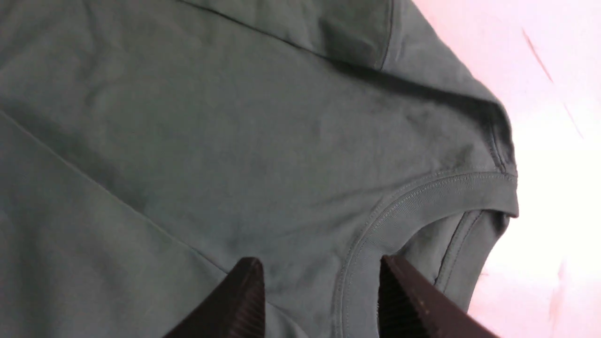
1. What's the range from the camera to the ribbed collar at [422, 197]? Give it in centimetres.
28.2 centimetres
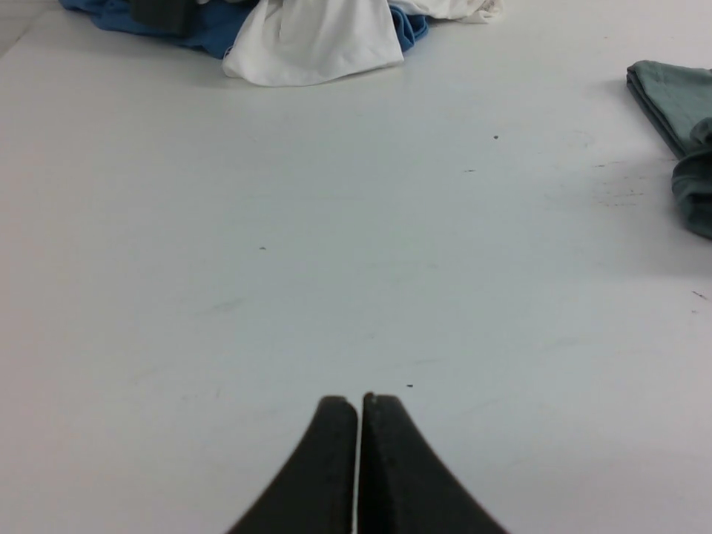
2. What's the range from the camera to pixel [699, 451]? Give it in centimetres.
26.1 centimetres
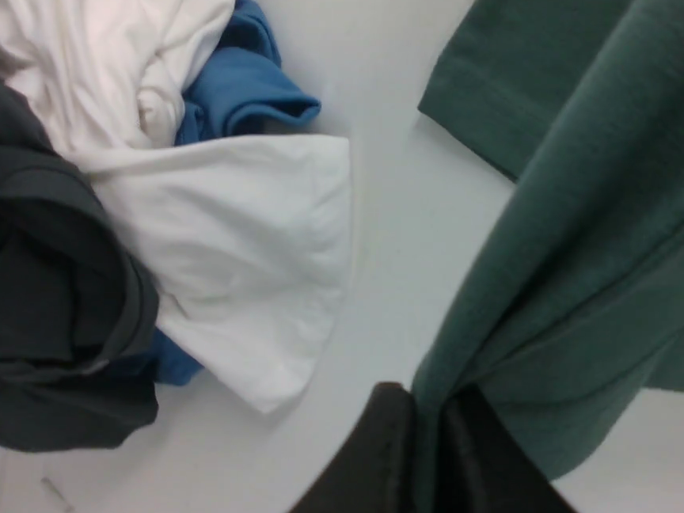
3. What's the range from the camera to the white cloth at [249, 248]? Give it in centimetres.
31.7 centimetres
